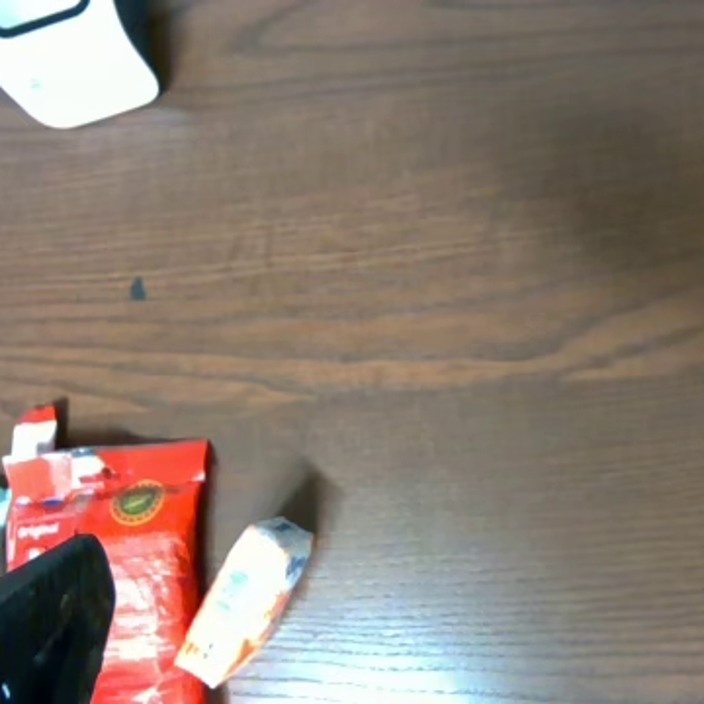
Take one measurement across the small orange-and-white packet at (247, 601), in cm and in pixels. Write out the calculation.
Real span ~ 3.6 cm
Opposite edges: (214, 584), (278, 618)
Apparent span = sqrt((278 - 214)**2 + (618 - 584)**2) = 72 px
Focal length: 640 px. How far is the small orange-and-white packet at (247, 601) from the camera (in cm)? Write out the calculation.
Depth = focal length * real span / apparent span = 640 * 3.6 / 72 = 32.0 cm
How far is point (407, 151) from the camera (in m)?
0.39
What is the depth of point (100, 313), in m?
0.40
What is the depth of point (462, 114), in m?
0.39
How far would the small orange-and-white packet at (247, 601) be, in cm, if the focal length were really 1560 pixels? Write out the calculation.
Depth = focal length * real span / apparent span = 1560 * 3.6 / 72 = 78.0 cm
